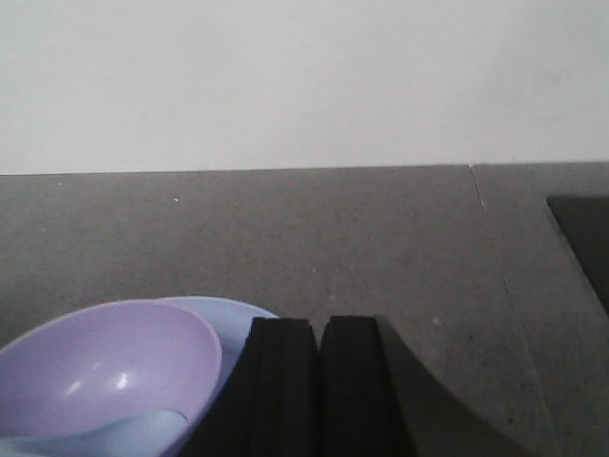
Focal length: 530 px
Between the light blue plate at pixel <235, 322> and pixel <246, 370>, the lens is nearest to pixel <246, 370>.
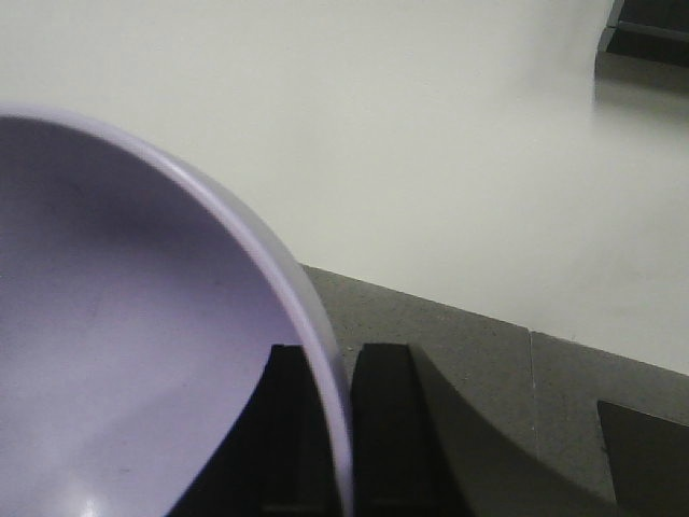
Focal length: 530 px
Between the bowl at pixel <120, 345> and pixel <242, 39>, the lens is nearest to the bowl at pixel <120, 345>.
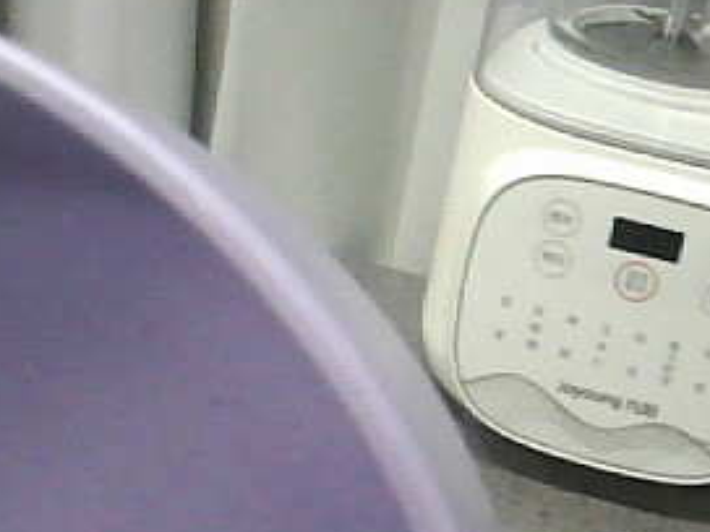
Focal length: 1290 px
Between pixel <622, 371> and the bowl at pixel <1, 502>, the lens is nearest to the bowl at pixel <1, 502>.
